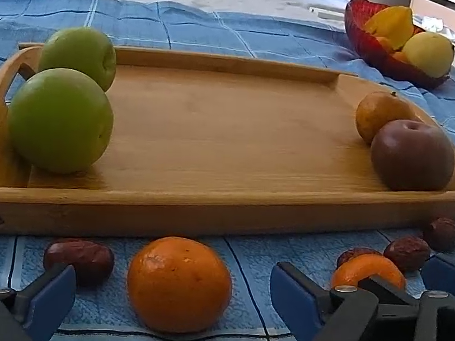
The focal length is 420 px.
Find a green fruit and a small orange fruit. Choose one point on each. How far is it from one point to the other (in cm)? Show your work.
Green fruit: pixel (59, 113), depth ≈ 20.9 cm
Small orange fruit: pixel (177, 283), depth ≈ 14.8 cm
Offset in the image plane ≈ 9.3 cm
Depth offset = 20.9 − 14.8 = 6.1 cm
Straight-line distance = √(offset in the image plane² + depth offset²) = √(9.3² + 6.1²) = 11.1 cm
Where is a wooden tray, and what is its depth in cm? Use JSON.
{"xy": [220, 144], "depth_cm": 29.4}
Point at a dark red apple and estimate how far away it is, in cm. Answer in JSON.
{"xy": [413, 156], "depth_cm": 25.1}
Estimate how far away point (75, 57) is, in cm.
29.2
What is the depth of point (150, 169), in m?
0.256
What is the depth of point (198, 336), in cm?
16.0
